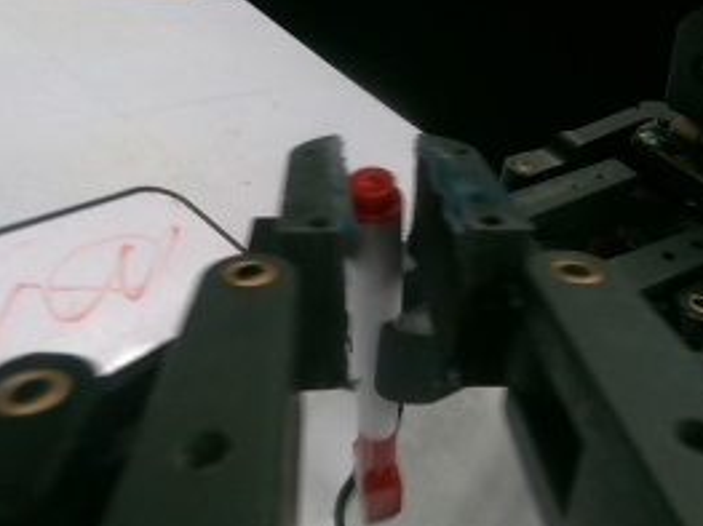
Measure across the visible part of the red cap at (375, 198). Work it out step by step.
True size ≈ 1.0 cm
Opposite edges: (375, 166), (375, 222)
Size in pixels = 222 - 166 = 56 px
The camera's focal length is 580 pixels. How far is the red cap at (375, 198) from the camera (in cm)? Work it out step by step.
Depth = focal length × true size / size in pixels = 580 × 1.0 / 56 = 10.4 cm
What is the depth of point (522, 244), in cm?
8.0
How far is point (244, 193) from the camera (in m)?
0.33
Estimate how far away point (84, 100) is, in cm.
32.0
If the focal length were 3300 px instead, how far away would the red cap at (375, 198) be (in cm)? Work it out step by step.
Depth = focal length × true size / size in pixels = 3300 × 1.0 / 56 = 58.9 cm
